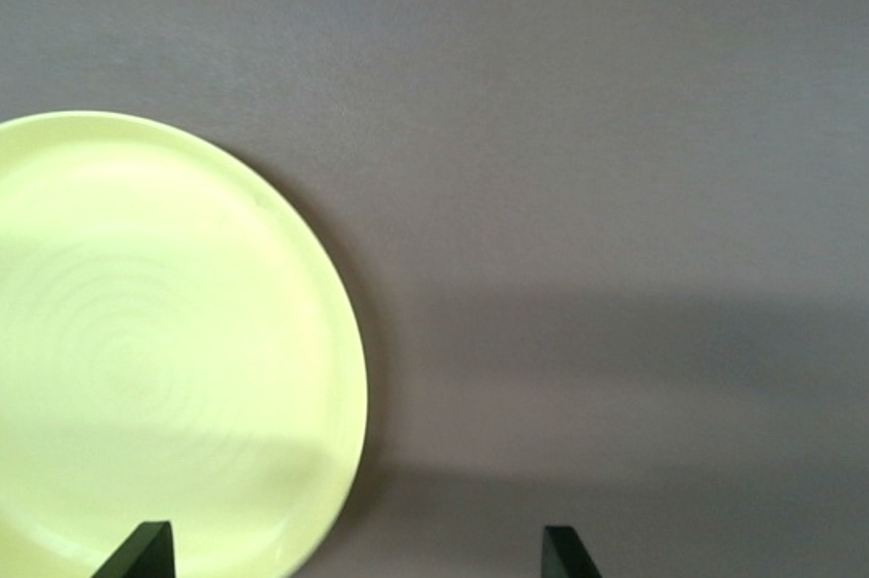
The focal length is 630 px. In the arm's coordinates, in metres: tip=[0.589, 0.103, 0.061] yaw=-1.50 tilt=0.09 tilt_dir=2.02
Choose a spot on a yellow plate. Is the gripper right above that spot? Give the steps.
Yellow plate: pixel (123, 347)
Going straight down, the gripper lands at: (389, 451)
Offset right in the picture ≈ -0.096 m
Offset up in the picture ≈ 0.039 m
Picture right, in the arm's axes = (cos(yaw), sin(yaw)) = (cos(-1.50), sin(-1.50)) = (0.071, -0.997)
Picture up, in the arm's axes = (-sin(yaw), cos(yaw)) = (0.997, 0.071)
Move = offset right × picture right + offset up × picture up = -0.096 × (0.071, -0.997) + 0.039 × (0.997, 0.071) = (0.032, 0.098) m
Target = tip + move = (0.589, 0.103) + (0.032, 0.098) = (0.621, 0.201) m
Distance to move = √(0.032² + 0.098²) = 0.103 m
Lined up (within 0.02 m)? 0.103 ≥ 0.02, so no
